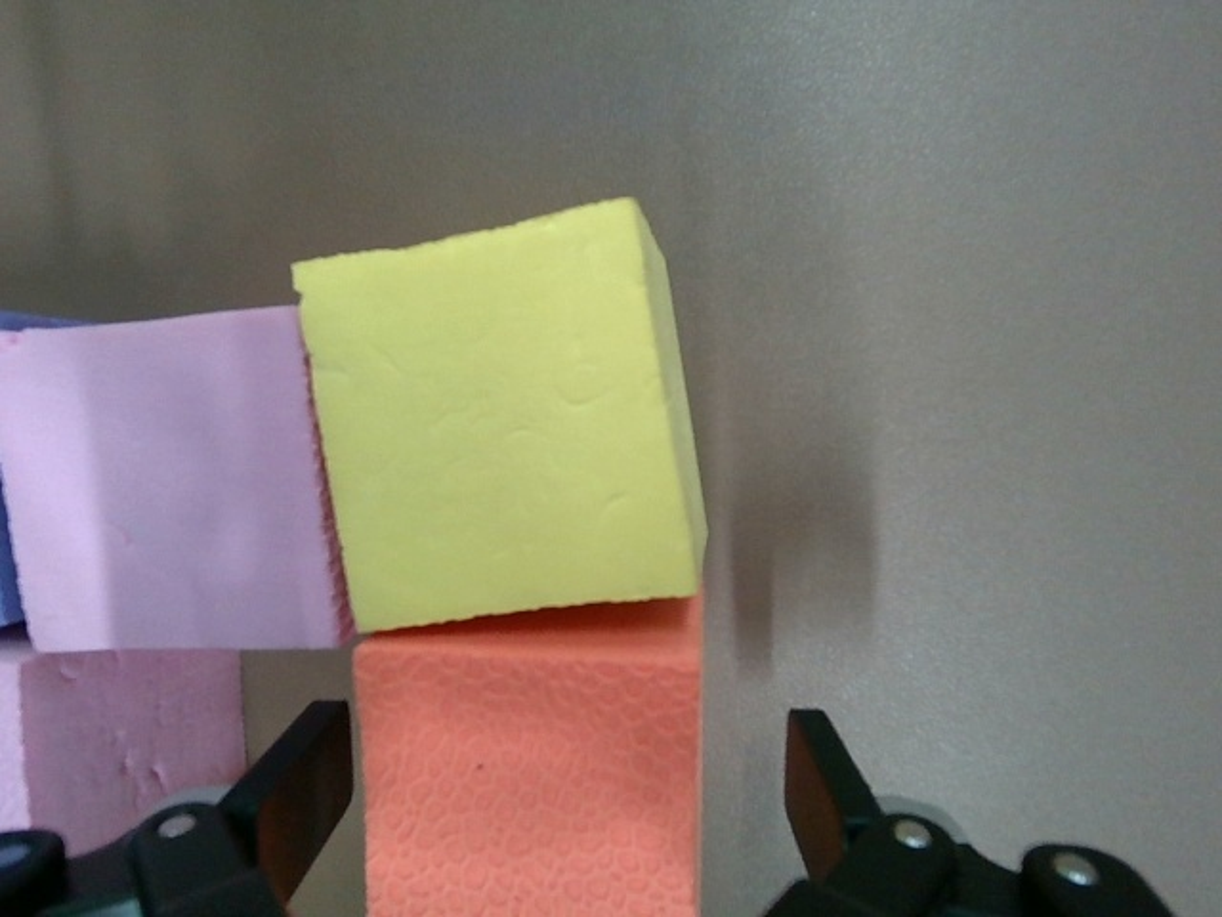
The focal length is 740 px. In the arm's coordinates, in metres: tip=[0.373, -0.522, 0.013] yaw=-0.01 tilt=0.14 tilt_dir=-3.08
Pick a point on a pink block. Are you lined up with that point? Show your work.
Pink block: pixel (531, 740)
Spot straight below the gripper: (570, 746)
Error right in the picture: about 0.003 m
Error up in the picture: about 0.023 m
Picture right, in the arm's axes = (cos(yaw), sin(yaw)) = (cos(-0.01), sin(-0.01)) = (1.000, -0.010)
Picture up, in the arm's axes = (-sin(yaw), cos(yaw)) = (0.010, 1.000)
Move = error right * picture right + error up * picture up = 0.003 * (1.000, -0.010) + 0.023 * (0.010, 1.000) = (0.003, 0.023) m
Goal = tip + move = (0.373, -0.522) + (0.003, 0.023) = (0.376, -0.499) m
Length of the move = sqrt(0.003^2 + 0.023^2) = 0.023 m
Lined up (within 0.02 m)? 0.023 >= 0.02, so no
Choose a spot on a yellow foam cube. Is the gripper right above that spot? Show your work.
Yellow foam cube: pixel (499, 371)
Spot straight below the gripper: (570, 746)
Error right in the picture: about -0.002 m
Error up in the picture: about 0.082 m
Picture right, in the arm's axes = (cos(yaw), sin(yaw)) = (cos(-0.01), sin(-0.01)) = (1.000, -0.010)
Picture up, in the arm's axes = (-sin(yaw), cos(yaw)) = (0.010, 1.000)
Move = error right * picture right + error up * picture up = -0.002 * (1.000, -0.010) + 0.082 * (0.010, 1.000) = (-0.001, 0.082) m
Goal = tip + move = (0.373, -0.522) + (-0.001, 0.082) = (0.372, -0.440) m
Length of the move = sqrt((-0.001)^2 + 0.082^2) = 0.082 m
Lined up (within 0.02 m)? 0.082 >= 0.02, so no
